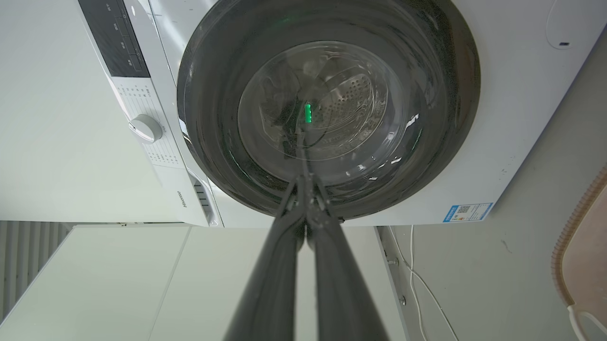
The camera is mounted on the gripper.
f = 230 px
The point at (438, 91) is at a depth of 14.7 in.
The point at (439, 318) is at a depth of 35.3 in.
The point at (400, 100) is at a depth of 15.9 in.
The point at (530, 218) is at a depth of 20.5 in.
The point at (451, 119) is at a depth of 15.7 in.
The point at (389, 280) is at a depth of 52.3 in.
